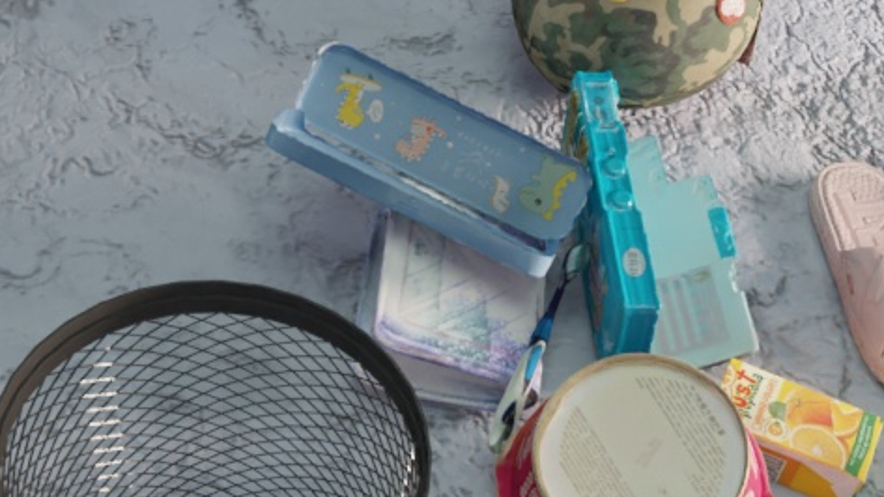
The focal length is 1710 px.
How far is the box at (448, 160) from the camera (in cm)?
117.0
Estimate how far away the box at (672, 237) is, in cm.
124.8
